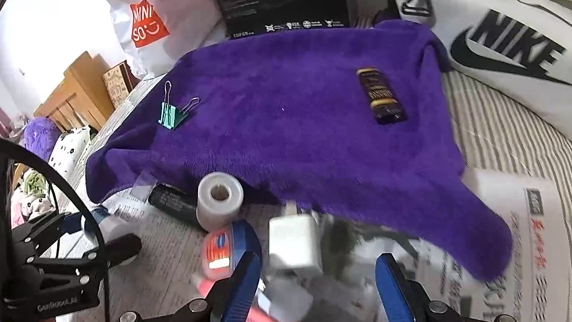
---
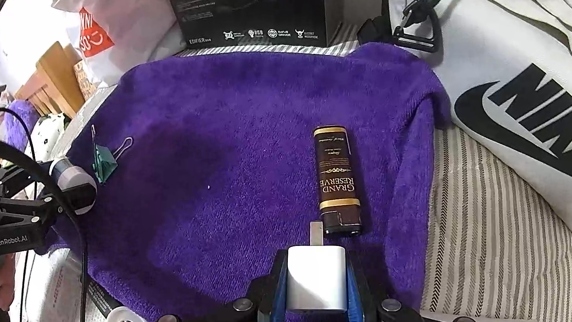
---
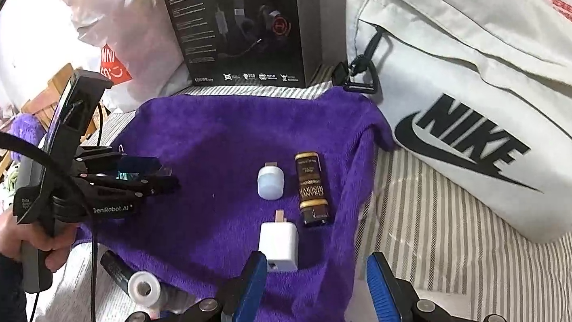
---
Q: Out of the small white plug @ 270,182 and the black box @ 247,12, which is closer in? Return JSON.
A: {"estimate": "small white plug"}
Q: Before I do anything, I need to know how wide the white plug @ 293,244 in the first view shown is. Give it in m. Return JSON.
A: {"estimate_m": 0.03}
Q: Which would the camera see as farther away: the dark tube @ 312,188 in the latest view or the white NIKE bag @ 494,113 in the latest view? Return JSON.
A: {"estimate": "dark tube"}
